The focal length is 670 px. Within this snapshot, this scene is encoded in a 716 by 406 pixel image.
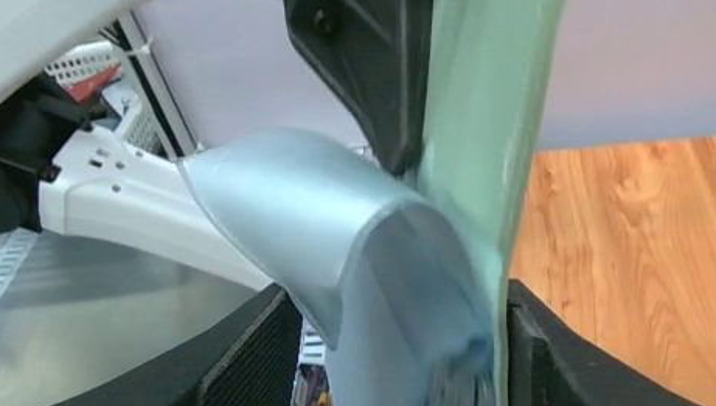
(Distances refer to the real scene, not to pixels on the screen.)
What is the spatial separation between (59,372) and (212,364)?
0.61 metres

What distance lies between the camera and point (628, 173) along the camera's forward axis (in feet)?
2.20

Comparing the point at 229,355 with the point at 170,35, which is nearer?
the point at 229,355

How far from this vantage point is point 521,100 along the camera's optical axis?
0.11 meters

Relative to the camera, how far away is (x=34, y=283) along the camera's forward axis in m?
0.74

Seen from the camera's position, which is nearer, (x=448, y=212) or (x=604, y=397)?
(x=604, y=397)

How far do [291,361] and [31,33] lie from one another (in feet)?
0.94

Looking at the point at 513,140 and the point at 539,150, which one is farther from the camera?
the point at 539,150

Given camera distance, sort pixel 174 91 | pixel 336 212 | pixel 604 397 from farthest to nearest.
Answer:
pixel 174 91
pixel 336 212
pixel 604 397

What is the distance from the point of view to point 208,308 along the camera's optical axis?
66.0 centimetres

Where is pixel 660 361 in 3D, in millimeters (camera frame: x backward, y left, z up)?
(-506, -240, -126)

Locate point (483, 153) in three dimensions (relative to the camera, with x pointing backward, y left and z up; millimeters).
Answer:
(-124, -24, 9)

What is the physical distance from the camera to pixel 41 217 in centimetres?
44.0

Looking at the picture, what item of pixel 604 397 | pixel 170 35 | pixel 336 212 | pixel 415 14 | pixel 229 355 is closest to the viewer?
pixel 604 397

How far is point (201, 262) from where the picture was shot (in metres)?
0.45

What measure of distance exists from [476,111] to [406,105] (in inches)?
1.52

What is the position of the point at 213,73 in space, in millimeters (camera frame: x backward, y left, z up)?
(-749, 155, 140)

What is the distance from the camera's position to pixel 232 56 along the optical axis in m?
0.73

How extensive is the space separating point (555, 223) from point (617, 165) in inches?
4.24

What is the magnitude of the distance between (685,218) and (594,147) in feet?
0.54

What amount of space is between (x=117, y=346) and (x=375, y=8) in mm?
546

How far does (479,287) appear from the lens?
4.93 inches

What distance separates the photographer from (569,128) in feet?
2.42
